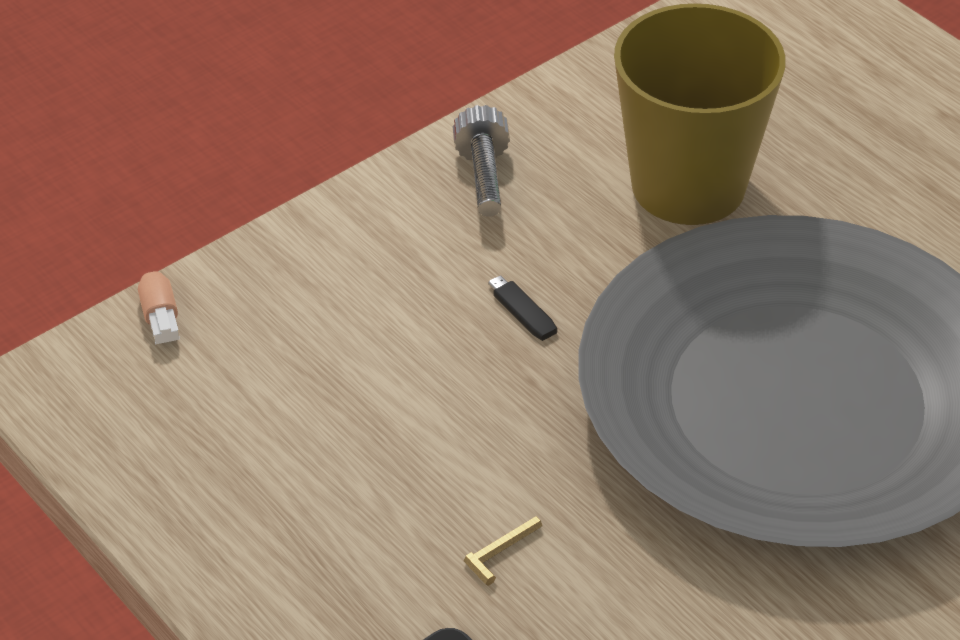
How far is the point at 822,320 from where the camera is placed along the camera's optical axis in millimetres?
1037

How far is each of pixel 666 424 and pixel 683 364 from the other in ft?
0.134

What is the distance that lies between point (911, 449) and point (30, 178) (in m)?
1.425

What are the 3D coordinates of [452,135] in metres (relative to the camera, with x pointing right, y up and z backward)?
(-0.014, 0.097, -1.137)

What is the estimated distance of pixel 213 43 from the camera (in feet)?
7.806

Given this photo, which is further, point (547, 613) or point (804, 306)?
point (804, 306)

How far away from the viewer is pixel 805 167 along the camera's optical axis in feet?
3.669

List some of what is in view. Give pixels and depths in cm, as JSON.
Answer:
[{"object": "plate", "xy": [783, 379], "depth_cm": 101.1}, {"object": "hex key", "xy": [497, 548], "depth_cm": 94.3}]

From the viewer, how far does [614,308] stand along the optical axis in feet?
3.350

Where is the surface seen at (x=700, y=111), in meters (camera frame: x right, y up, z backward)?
(0.104, 0.098, -1.020)

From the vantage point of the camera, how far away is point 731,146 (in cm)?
104.4

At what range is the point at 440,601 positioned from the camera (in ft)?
3.048

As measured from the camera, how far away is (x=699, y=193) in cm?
106.8

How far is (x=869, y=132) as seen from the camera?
1137mm

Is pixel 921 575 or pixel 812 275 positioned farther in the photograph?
pixel 812 275

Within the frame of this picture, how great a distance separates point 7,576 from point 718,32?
1.024 meters

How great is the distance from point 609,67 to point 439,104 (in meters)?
1.142

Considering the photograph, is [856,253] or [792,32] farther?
[792,32]
